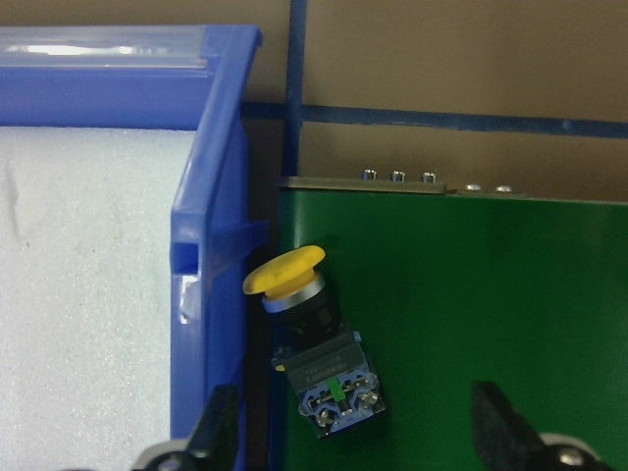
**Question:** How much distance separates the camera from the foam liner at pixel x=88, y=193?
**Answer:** I'd estimate 262 mm.

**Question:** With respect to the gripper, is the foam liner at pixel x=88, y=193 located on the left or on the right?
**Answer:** Left!

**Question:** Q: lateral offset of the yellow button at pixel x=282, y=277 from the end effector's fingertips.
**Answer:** 28 mm left or so.

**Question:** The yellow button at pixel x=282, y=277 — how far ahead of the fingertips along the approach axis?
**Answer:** 49 mm more.

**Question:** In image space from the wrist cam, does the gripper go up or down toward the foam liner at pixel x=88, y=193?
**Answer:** It's up.

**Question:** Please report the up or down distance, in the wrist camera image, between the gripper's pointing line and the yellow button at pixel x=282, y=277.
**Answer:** About 34 mm up.

